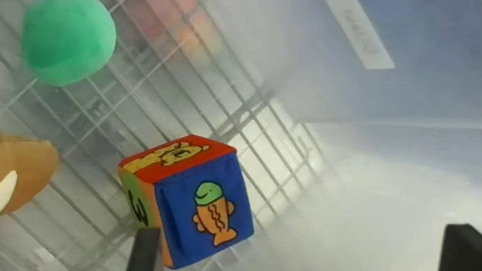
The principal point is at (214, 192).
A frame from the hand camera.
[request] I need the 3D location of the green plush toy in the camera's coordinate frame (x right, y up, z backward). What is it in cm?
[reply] [-9.3, 10.8, -33.1]
